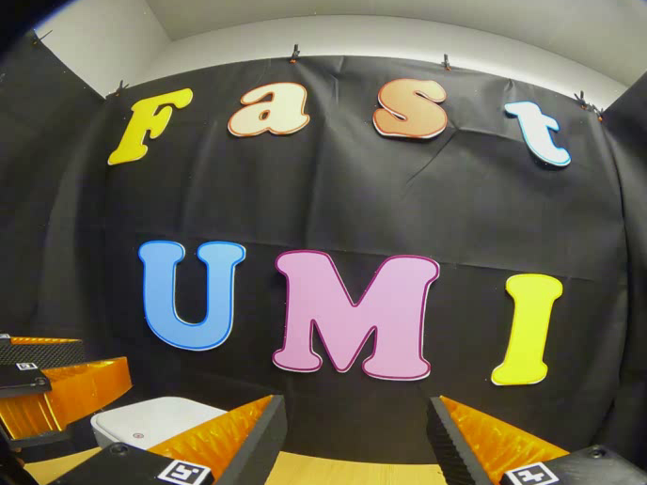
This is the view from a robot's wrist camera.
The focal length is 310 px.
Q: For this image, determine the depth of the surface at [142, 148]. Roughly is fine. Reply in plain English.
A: The depth is 76 centimetres.
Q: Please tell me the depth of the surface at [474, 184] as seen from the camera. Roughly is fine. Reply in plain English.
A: It's about 65 centimetres away.
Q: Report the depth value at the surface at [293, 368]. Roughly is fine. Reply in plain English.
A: 61 centimetres, roughly.
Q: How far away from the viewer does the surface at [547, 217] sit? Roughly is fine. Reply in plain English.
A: Roughly 60 centimetres.
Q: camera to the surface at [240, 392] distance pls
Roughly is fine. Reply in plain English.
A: 63 centimetres, roughly.
